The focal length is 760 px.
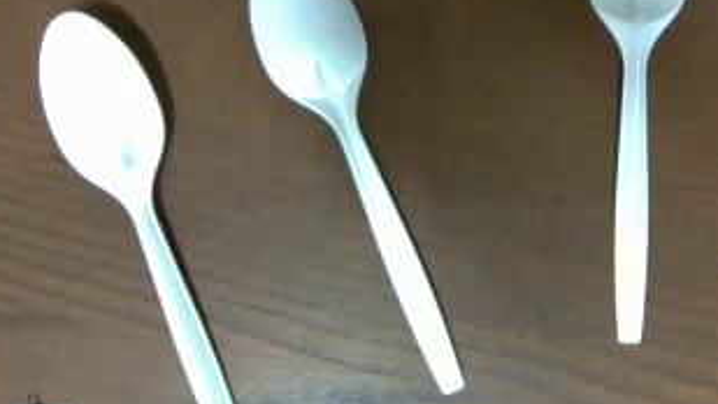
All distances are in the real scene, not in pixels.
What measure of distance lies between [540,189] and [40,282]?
0.589ft

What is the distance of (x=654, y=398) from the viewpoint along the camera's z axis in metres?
0.260

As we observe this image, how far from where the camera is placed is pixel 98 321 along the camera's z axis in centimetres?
27.5

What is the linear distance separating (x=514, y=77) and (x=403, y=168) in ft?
0.168

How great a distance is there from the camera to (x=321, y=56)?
264mm

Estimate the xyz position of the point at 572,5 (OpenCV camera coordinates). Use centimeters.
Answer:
(7.7, -7.0, 26.4)

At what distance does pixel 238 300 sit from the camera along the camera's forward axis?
27.2 centimetres

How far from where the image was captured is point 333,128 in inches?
10.60

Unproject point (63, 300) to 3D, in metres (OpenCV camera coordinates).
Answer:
(-0.103, 0.035, 0.276)

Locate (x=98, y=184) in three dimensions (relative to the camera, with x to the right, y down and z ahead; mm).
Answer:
(-89, -6, 269)

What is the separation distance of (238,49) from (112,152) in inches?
2.20

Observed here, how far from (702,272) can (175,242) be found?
0.187m

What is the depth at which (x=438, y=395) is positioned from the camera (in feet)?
0.872

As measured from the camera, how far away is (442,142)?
0.874 feet

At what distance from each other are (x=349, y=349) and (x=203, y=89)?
106 millimetres

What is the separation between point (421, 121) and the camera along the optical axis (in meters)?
0.267

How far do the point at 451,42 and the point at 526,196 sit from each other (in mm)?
61

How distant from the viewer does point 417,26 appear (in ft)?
0.879
